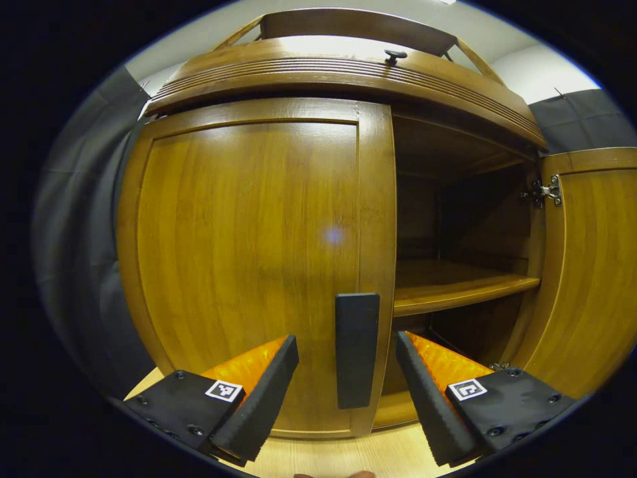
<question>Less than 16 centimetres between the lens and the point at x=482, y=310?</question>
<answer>no</answer>
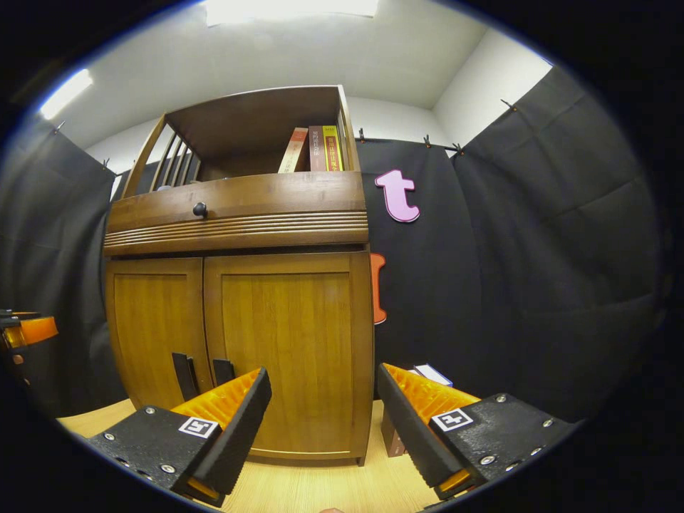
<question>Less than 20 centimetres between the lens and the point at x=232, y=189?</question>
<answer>no</answer>
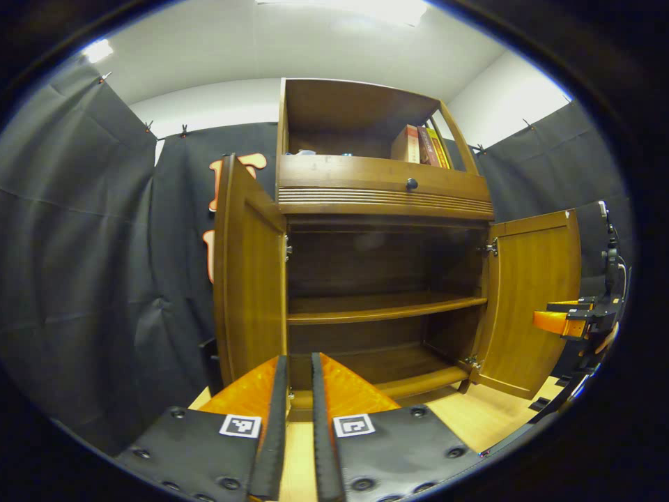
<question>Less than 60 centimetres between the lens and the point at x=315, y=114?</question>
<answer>no</answer>
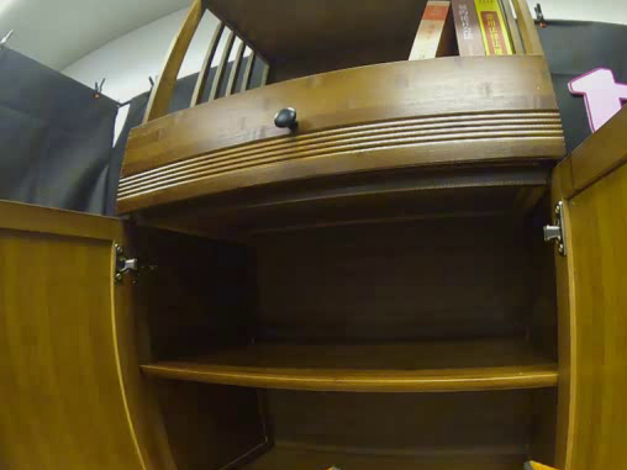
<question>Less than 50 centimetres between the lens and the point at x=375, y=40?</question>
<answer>no</answer>
